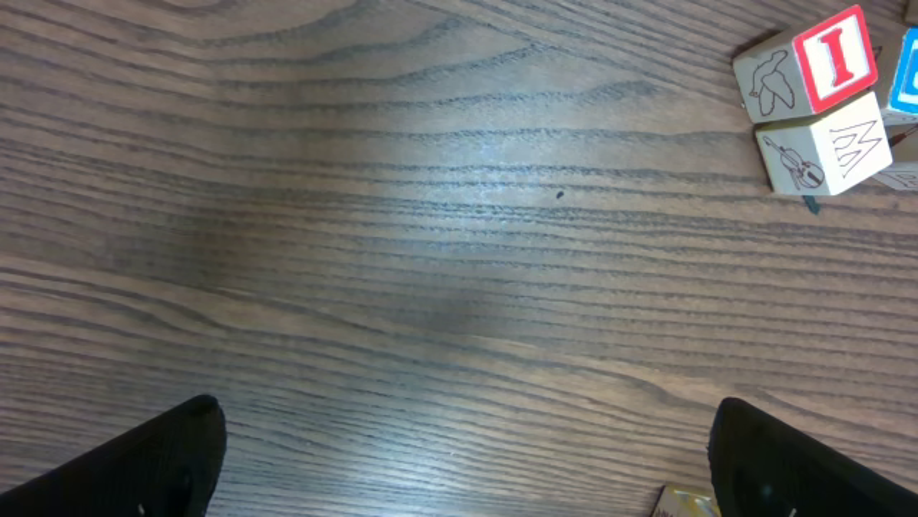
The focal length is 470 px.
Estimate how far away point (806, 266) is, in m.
0.220
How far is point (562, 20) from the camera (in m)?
0.182
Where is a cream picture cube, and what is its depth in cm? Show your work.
Location: (825, 144)
Edges: (814, 116), (838, 193)
Apparent size = √((838 − 814)² + (193 − 116)²) = 81 px
Actual size ≈ 3.2 cm
Distance from the camera = focal length × actual size ÷ apparent size = 470 × 3.2 ÷ 81 = 18.6 cm
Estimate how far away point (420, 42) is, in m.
0.175
